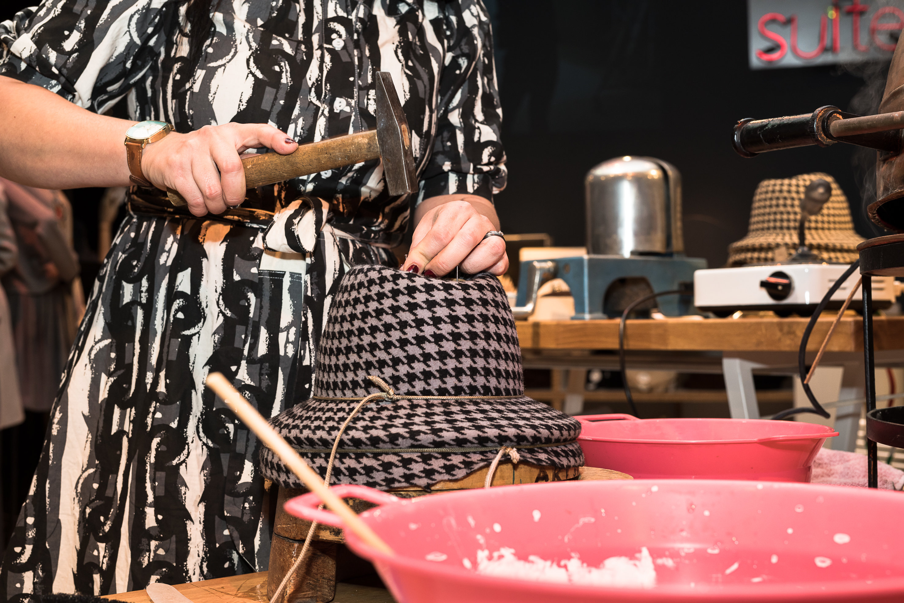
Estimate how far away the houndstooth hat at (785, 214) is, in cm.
187.6
